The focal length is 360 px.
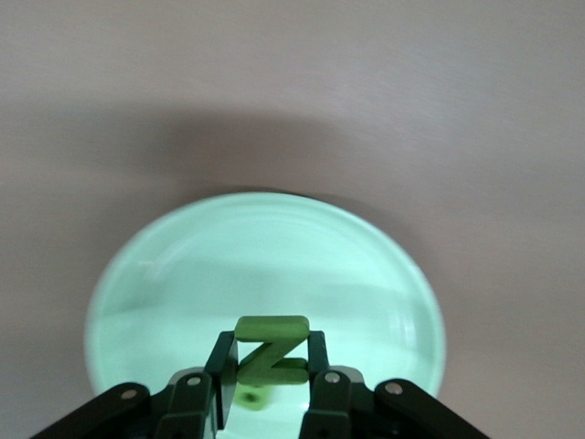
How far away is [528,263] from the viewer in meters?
0.21

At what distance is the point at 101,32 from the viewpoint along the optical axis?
0.18 metres

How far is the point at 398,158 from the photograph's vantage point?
0.636ft

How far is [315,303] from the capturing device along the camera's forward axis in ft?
0.70

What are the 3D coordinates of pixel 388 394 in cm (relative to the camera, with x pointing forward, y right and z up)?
(10.5, 2.8, -5.2)

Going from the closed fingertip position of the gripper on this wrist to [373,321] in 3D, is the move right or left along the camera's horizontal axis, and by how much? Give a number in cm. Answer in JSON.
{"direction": "right", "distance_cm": 5.9}

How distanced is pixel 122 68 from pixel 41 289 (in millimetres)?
143

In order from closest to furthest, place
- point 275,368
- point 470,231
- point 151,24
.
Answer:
1. point 275,368
2. point 151,24
3. point 470,231

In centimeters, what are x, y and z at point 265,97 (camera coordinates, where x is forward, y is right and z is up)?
(18.6, -1.5, 6.5)

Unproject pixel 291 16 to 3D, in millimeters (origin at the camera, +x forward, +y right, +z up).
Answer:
(176, -2, 102)

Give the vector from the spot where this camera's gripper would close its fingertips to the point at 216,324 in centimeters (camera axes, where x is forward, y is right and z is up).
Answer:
(5.3, -3.7, -0.4)

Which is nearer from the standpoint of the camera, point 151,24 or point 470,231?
point 151,24

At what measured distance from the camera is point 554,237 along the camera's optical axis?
0.671 ft

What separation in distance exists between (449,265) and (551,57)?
0.398 ft

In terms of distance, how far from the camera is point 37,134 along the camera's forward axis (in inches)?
7.56

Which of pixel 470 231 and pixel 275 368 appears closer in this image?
pixel 275 368

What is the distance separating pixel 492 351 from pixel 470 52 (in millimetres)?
180

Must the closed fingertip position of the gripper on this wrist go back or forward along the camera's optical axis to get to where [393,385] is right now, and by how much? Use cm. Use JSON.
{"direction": "back", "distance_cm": 5.5}

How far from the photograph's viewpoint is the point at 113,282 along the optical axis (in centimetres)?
18.6

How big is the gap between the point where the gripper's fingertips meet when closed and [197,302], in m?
0.07

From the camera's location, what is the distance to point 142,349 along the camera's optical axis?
0.21 meters

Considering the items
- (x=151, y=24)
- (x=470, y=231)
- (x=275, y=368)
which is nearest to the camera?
(x=275, y=368)

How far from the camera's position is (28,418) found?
0.24 meters

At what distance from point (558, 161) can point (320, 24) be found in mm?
149

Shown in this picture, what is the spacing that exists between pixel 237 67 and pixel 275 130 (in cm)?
3.7

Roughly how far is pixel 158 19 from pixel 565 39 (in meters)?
0.20
